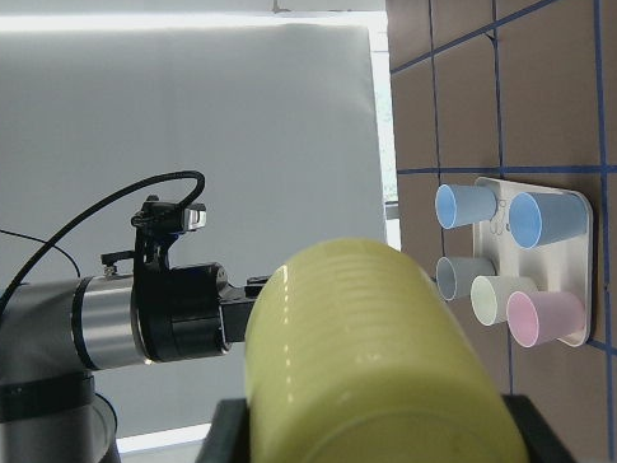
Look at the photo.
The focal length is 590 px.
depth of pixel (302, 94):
2452 millimetres
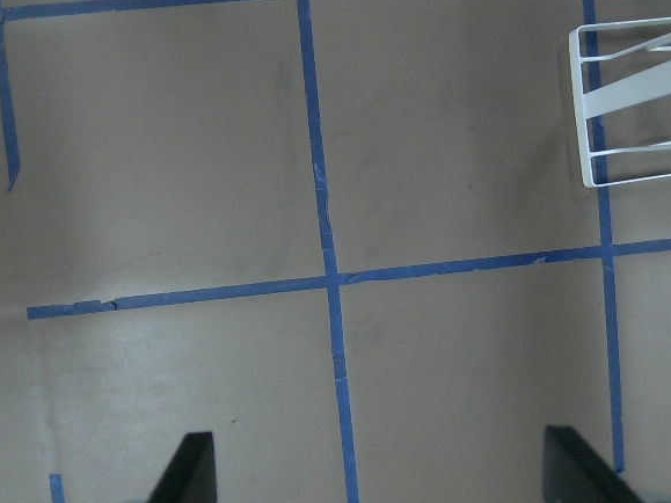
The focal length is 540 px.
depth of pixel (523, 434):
468 millimetres
